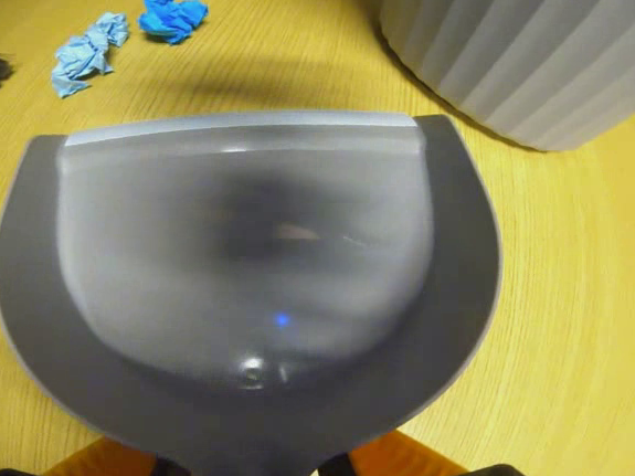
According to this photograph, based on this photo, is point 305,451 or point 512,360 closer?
point 305,451

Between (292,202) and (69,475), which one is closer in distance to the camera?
(69,475)

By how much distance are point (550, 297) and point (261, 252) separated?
16.4 centimetres

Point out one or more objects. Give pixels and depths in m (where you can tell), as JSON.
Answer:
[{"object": "dustpan", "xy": [246, 258], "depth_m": 0.153}, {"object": "bin", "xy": [521, 14]}, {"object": "worktop", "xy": [589, 293]}]

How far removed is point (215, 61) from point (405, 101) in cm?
11.7

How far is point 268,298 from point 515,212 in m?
0.15

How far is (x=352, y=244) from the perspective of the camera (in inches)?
6.44

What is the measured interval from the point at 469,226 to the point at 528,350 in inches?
3.33

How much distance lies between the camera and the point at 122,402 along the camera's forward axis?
0.326 ft

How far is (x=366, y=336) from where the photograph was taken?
0.15 metres

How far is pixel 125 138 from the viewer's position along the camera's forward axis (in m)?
0.15

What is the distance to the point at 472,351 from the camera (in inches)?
4.44

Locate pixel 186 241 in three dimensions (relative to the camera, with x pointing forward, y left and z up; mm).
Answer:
(151, 59, -1)

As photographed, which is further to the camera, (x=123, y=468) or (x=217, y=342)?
(x=217, y=342)

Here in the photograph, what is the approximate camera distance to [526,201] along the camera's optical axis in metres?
0.19

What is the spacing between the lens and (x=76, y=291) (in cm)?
13.3

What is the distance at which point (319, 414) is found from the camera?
11.6 cm

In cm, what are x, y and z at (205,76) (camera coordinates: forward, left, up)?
(18.0, 6.0, 10.9)
